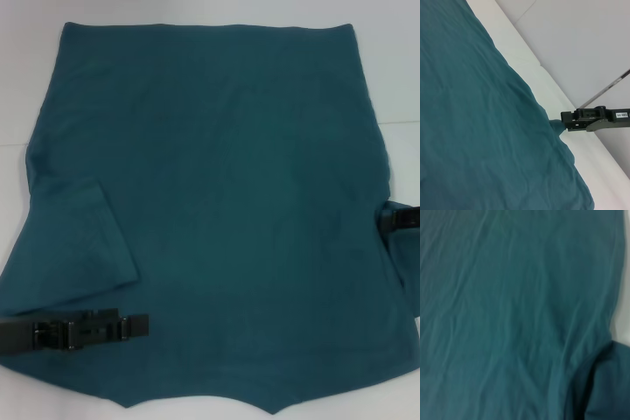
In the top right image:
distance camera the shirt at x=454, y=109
13.4 inches from the camera.
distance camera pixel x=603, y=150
29.8 inches from the camera.
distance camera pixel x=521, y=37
35.9 inches from the camera.
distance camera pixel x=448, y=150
11.2 inches from the camera.
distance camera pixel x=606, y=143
31.9 inches from the camera.
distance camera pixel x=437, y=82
13.8 inches from the camera.
